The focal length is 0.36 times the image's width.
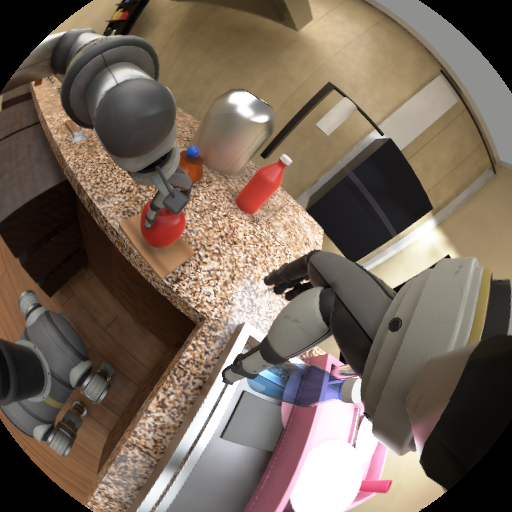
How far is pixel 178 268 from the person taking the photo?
347mm

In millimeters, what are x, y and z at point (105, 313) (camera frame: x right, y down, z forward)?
(-924, 353, 815)

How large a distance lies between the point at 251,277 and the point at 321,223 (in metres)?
0.793

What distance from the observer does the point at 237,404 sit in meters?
0.257

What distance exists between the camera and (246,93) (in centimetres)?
43.2

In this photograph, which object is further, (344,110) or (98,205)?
(344,110)

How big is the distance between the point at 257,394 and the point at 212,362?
0.387 ft

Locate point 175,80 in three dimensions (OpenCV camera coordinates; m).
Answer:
(-0.801, -1.746, 1.086)

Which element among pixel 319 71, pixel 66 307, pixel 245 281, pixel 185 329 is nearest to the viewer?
pixel 245 281

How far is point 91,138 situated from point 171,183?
20.33 inches

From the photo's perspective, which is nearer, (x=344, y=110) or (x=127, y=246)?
(x=127, y=246)

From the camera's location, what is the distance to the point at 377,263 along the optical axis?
138.6cm

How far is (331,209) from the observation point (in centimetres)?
100.3

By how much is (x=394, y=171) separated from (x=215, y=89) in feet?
5.024

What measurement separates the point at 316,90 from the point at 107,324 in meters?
2.109

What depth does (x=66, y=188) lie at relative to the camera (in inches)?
14.36

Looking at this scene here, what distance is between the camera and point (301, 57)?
74.6cm

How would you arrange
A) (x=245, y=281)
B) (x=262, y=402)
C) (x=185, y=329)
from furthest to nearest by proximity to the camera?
1. (x=185, y=329)
2. (x=245, y=281)
3. (x=262, y=402)

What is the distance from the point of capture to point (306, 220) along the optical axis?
868mm

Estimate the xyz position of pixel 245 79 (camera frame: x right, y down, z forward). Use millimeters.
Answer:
(-85, -1427, 986)

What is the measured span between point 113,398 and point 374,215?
6.118ft

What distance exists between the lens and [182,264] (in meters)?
0.358

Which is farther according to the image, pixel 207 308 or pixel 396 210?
pixel 396 210
